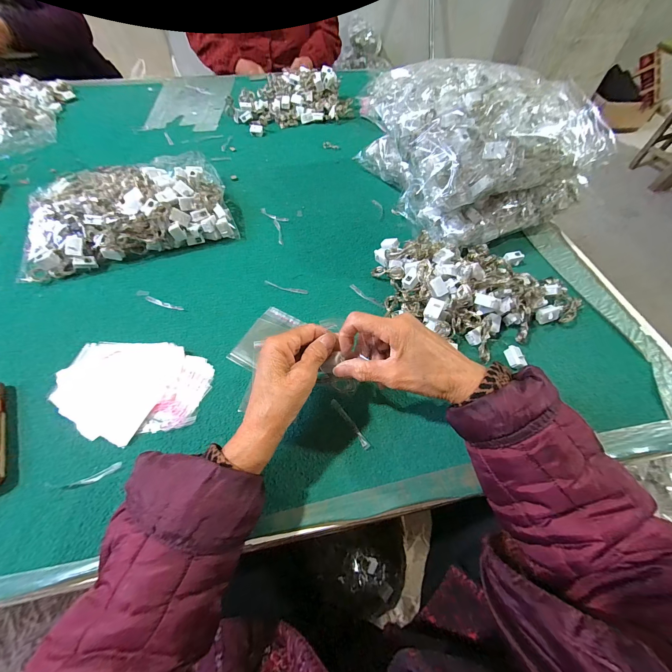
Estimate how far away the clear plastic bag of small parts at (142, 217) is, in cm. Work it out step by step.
Endpoints: (26, 235), (225, 189)
Actual size ≈ 33.2 cm
Apparent size = √((225 − 26)² + (235 − 189)²) = 204 px
Focal length ≈ 290 px
Depth = focal length × actual size / apparent size = 290 × 33.2 / 204 = 47.2 cm
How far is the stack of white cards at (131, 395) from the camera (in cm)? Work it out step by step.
Endpoints: (49, 394), (206, 394)
Actual size ≈ 18.4 cm
Apparent size = 206 − 49 = 157 px
Depth = focal length × actual size / apparent size = 290 × 18.4 / 157 = 34.0 cm
